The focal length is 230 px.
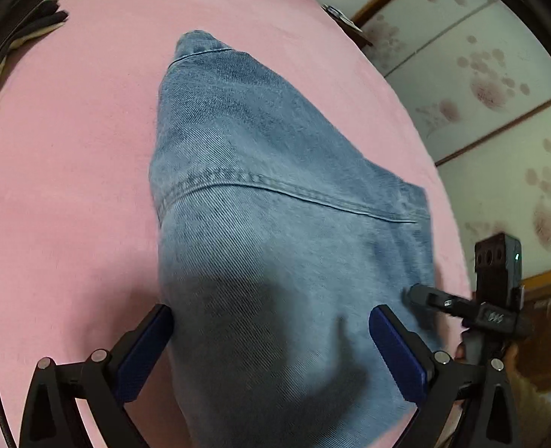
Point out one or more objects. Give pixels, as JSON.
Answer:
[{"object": "pink bed sheet", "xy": [63, 211]}]

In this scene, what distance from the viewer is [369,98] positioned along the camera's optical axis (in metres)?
0.443

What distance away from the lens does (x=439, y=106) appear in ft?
2.994

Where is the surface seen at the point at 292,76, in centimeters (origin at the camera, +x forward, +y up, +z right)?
(31.6, 23.6, 2.7)

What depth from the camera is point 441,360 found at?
0.062m

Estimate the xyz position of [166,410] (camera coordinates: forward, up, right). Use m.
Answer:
(0.098, -0.115, -0.068)

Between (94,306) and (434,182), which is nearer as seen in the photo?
(94,306)

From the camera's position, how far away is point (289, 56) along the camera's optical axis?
1.137 feet

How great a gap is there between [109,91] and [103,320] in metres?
0.205

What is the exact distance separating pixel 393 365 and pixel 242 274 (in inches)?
3.27

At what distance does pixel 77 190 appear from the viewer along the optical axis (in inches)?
4.81

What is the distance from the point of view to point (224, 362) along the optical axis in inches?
3.64

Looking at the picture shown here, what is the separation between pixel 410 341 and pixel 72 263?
0.628ft

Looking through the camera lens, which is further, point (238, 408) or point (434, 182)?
point (434, 182)

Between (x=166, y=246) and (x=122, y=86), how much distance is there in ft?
0.600

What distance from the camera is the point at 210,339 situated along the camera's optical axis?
0.316ft

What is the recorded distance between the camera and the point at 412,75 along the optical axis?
3.322ft

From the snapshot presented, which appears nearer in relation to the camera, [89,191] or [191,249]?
[191,249]
